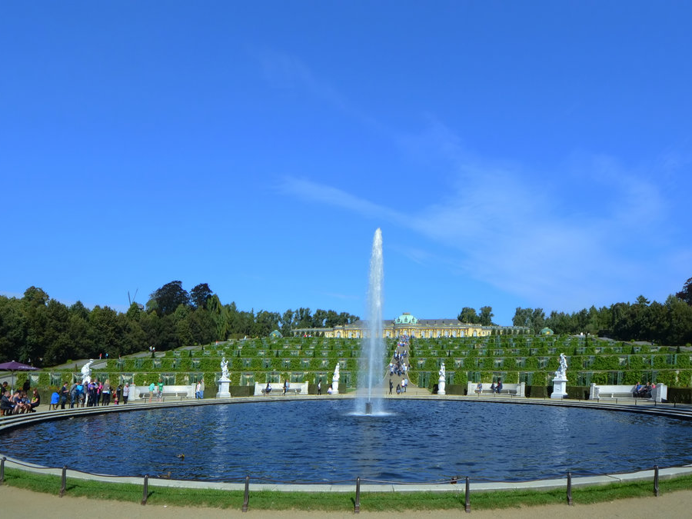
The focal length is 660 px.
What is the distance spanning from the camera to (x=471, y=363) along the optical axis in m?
68.0

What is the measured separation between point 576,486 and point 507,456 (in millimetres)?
6121

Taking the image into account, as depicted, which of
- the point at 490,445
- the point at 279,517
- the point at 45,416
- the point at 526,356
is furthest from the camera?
the point at 526,356

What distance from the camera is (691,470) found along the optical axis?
15.6 metres

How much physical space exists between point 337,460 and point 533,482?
23.1 feet

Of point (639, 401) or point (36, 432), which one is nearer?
point (36, 432)

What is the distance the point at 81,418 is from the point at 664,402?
3326cm

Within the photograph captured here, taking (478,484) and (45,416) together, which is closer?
(478,484)

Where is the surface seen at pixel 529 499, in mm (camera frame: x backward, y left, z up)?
(-13376, -3771, -4936)

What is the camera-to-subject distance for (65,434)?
85.8ft

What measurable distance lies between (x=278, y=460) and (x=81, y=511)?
7724 millimetres

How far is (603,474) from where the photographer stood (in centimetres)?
1635

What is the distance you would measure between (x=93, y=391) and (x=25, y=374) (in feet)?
68.7

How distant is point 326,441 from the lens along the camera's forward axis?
24.3 m

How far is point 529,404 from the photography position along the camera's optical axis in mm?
40356

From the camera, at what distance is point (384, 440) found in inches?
962

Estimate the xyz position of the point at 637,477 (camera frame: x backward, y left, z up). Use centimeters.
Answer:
(-1496, -673, -504)

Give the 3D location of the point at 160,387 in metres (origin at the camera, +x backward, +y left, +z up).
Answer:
(-45.02, 12.56, -8.67)

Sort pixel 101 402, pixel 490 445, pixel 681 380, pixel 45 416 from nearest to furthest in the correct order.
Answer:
pixel 490 445
pixel 45 416
pixel 101 402
pixel 681 380

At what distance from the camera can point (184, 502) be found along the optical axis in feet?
44.4

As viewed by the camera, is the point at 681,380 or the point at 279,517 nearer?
the point at 279,517

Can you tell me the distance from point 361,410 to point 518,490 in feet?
76.0

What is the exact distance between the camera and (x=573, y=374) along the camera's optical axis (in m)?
52.9
